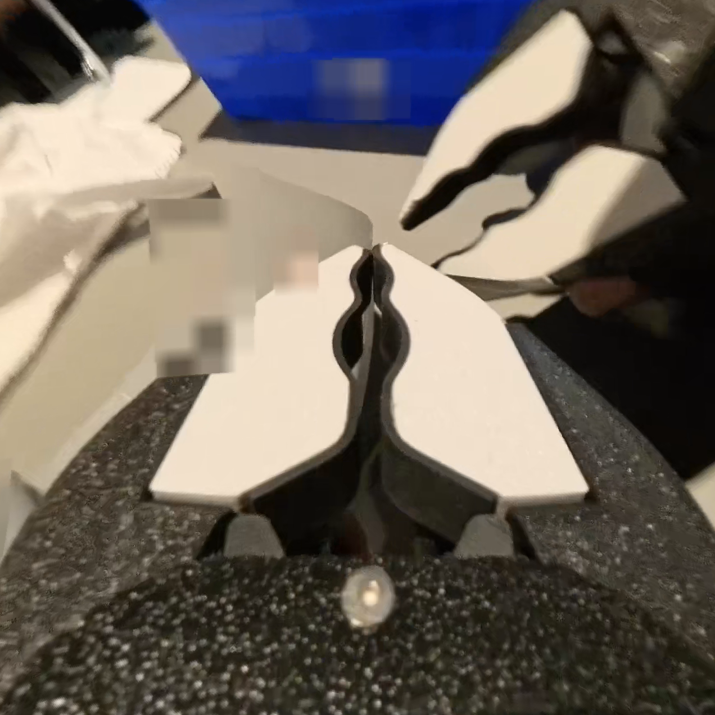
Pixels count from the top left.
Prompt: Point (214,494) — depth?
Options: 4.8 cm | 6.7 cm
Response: 6.7 cm

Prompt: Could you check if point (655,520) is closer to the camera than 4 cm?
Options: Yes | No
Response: No

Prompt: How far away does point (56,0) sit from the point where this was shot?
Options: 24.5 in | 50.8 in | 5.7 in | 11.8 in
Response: 50.8 in

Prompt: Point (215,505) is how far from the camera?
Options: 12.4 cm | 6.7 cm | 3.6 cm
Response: 6.7 cm

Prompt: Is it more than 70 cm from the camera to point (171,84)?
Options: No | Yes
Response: No

